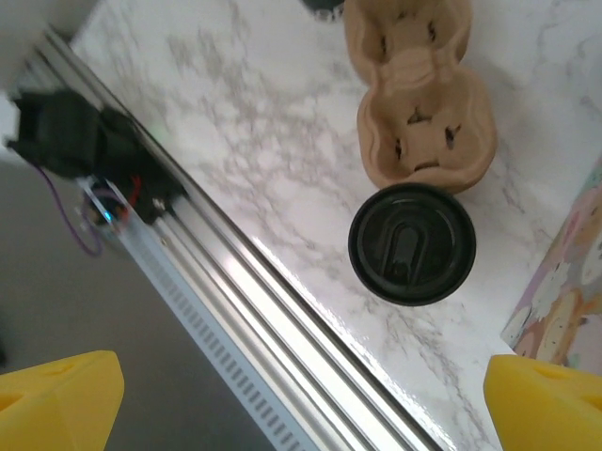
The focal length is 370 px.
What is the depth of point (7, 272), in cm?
58.5
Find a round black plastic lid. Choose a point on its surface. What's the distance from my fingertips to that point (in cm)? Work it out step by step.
Where the fingertips would meet: pixel (303, 371), depth ≈ 9.3 cm
Round black plastic lid: pixel (411, 241), depth ≈ 25.1 cm
Ahead = object depth - fingertip depth = 25.1 - 9.3 = 15.8 cm
Right of the fingertips ≈ 7.5 cm
Down from the fingertips ≈ -2.7 cm
Straight-line distance = √(ahead² + right² + down²) = √(15.8² + 7.5² + (-2.7)²) = 17.7 cm
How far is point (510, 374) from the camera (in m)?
0.083
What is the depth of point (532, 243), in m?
0.333
